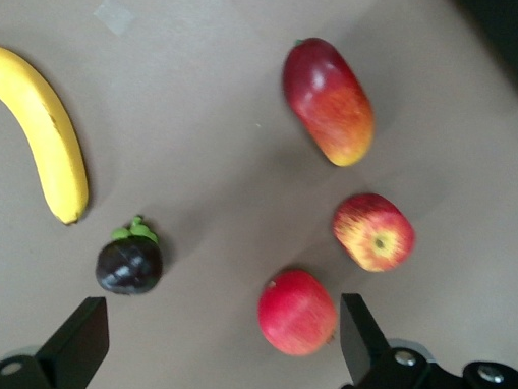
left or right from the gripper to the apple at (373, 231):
right
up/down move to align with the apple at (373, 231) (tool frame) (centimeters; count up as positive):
-2.3
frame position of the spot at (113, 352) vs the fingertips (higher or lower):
lower
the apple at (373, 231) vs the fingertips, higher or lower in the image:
higher
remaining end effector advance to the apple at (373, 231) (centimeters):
18.9
